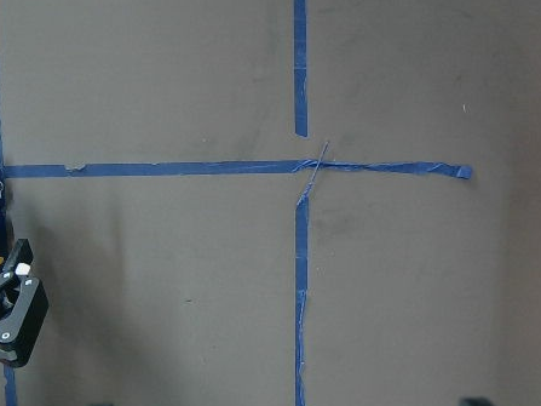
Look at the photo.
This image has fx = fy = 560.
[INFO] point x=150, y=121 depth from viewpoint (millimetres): 438
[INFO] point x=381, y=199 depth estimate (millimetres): 454
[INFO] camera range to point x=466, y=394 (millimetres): 475
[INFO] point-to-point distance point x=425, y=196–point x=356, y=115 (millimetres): 85
